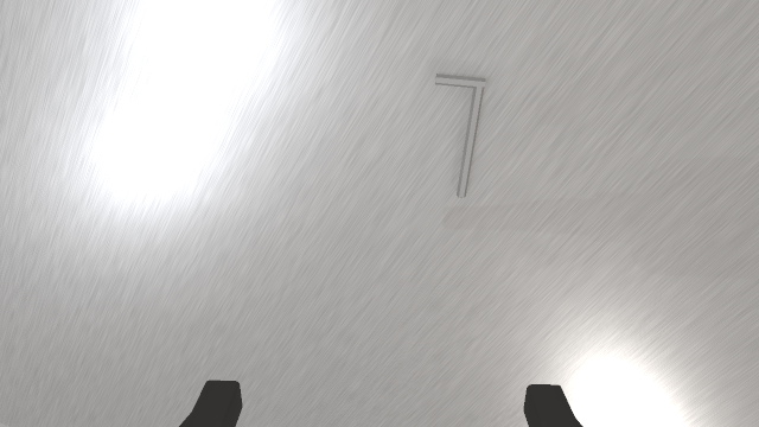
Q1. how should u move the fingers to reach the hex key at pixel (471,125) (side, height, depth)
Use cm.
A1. right 3.9 cm, up 5.2 cm, forward 11.1 cm

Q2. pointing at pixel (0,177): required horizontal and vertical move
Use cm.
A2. left 20.3 cm, up 1.8 cm

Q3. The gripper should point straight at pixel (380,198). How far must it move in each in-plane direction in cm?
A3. left 0.2 cm, up 1.3 cm

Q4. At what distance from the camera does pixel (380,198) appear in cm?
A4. 24.4 cm

